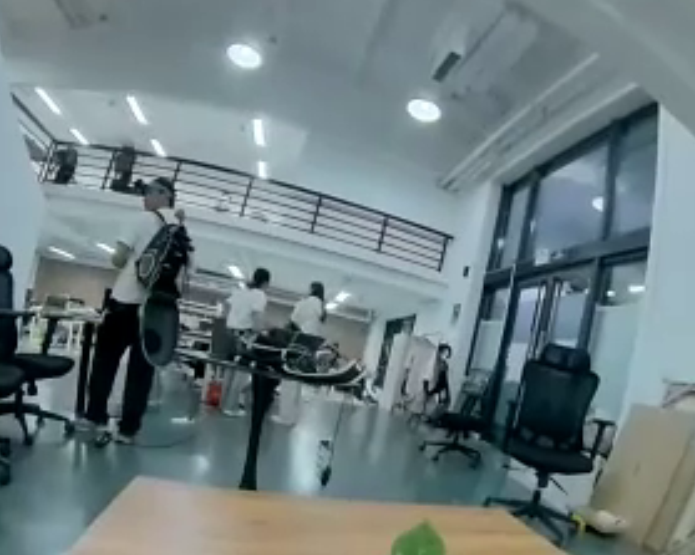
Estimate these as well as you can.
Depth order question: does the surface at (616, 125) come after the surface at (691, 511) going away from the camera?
yes

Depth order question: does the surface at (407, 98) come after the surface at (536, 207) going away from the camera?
yes

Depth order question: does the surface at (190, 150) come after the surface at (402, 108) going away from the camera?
yes

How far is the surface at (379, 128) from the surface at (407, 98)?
0.8 m

